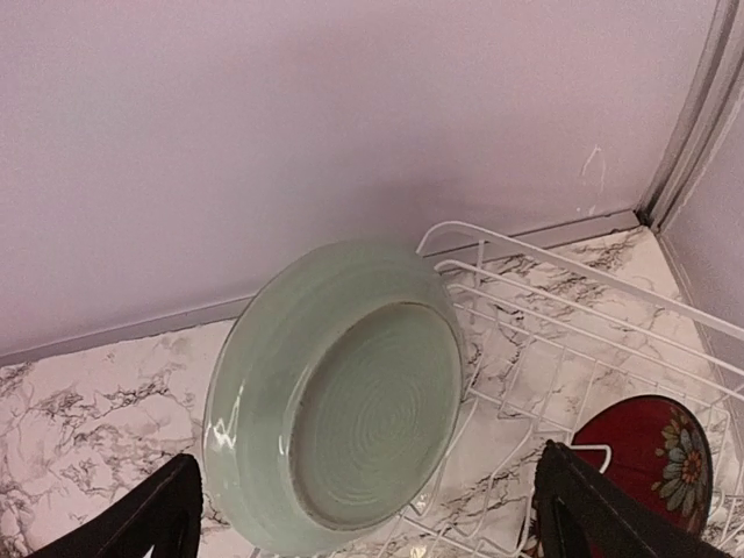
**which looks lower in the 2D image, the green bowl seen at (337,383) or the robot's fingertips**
the robot's fingertips

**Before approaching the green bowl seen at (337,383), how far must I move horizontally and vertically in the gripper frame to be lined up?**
0.5 inches to the left; 1.4 inches down

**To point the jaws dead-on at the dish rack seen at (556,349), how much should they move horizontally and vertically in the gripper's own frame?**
6.5 inches to the right; 4.1 inches down

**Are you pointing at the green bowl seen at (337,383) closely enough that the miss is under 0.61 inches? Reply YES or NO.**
NO

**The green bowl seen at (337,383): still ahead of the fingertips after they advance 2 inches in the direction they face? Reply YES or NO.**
YES

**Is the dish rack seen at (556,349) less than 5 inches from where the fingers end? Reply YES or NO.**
NO

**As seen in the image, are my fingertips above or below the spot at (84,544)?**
above

